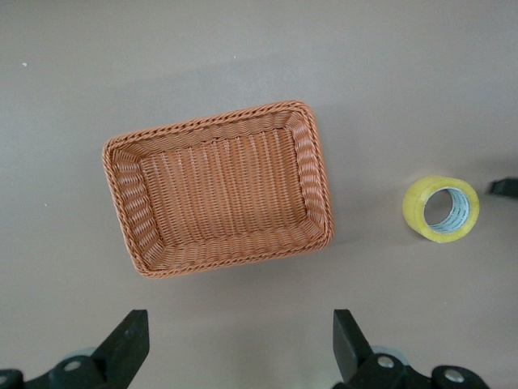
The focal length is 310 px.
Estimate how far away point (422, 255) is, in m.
0.579
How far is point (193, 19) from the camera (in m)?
0.513
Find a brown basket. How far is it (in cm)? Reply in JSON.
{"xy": [225, 190], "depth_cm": 55.6}
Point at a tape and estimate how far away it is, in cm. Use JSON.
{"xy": [463, 216], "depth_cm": 53.2}
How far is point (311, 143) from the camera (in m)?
0.490
